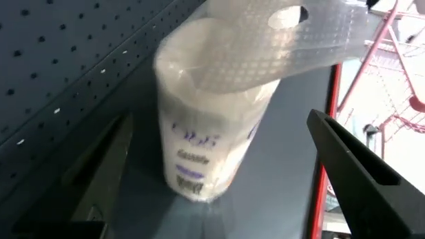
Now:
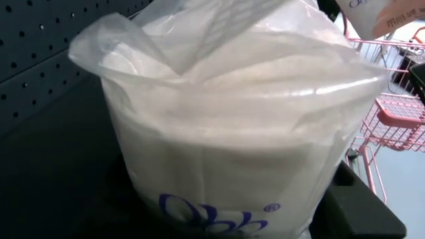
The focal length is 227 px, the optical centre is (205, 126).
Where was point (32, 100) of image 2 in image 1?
[117, 72]
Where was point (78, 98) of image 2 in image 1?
[151, 72]
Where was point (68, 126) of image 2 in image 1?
[148, 98]
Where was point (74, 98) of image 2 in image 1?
[147, 71]
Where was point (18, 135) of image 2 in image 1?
[111, 103]
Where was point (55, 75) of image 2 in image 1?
[133, 51]
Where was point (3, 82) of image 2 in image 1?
[103, 59]
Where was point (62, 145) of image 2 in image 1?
[147, 115]
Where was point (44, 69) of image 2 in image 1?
[127, 46]
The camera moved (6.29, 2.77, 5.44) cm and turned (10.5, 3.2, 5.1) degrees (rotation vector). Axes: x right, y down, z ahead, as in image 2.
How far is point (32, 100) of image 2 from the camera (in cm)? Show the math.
Match in image 1: (117, 72)
Lens distortion: small
With the camera's turn undone = (117, 72) rotated by (-10.5, -3.2, -5.1) degrees = (102, 122)
Parallax in x = 102 - 32 = 70 px
Pixels from centre = 102 - 205 = -103 px
Depth = (focal length * move right - pixels from centre * move ahead) / parallax = (227 * 6.29 - (-103) * 5.44) / 70 = (1427.83 - (-560.32)) / 70 = 1988.15 / 70 = 28.4 cm
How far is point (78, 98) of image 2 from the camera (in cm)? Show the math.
Match in image 1: (151, 72)
Lens distortion: small
With the camera's turn undone = (151, 72) rotated by (-10.5, -3.2, -5.1) degrees = (136, 120)
Parallax in x = 136 - 78 = 58 px
Pixels from centre = 136 - 205 = -69 px
Depth = (focal length * move right - pixels from centre * move ahead) / parallax = (227 * 6.29 - (-69) * 5.44) / 58 = (1427.83 - (-375.36)) / 58 = 1803.19 / 58 = 31.1 cm
